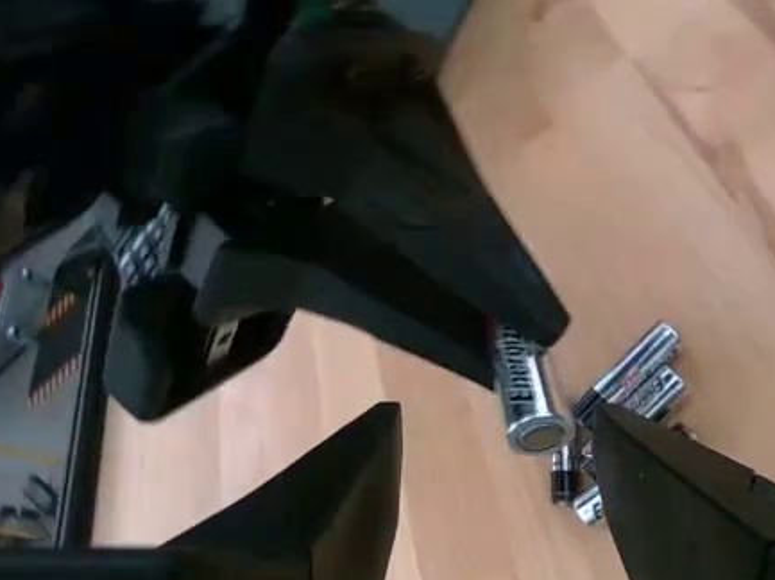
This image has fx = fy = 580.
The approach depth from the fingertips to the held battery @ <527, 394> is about 1.2 centimetres.
